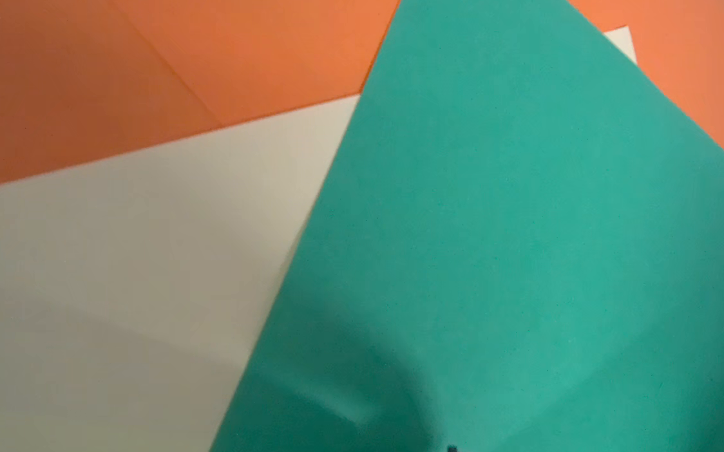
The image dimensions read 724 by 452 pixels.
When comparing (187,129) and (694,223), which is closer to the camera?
(187,129)

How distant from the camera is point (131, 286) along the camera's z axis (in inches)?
3.36

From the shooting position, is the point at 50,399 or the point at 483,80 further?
the point at 483,80

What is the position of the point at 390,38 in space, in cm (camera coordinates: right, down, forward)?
(0.8, -4.4, 10.9)

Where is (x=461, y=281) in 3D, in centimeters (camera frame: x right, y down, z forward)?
(2.6, 1.4, 11.0)

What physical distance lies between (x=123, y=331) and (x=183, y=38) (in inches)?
2.16

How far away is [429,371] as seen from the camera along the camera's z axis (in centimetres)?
10.5

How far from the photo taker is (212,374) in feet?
0.293

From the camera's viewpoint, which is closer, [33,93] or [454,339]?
[33,93]

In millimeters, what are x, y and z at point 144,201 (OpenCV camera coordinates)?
(-41, -4, 87)

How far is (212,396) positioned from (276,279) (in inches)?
1.00

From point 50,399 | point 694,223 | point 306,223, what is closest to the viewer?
point 50,399

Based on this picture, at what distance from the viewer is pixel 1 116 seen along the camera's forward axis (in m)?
0.081

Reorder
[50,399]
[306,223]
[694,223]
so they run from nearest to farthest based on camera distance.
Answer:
[50,399] → [306,223] → [694,223]

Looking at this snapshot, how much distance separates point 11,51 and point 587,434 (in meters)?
0.155

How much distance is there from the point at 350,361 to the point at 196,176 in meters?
0.050

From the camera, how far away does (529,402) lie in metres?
0.112

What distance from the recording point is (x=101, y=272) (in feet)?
0.275

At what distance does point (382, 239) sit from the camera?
0.344 ft

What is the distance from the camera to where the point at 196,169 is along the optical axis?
9.1 cm

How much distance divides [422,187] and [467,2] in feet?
0.166

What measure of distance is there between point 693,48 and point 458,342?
5.68 inches

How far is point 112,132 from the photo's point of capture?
87 mm
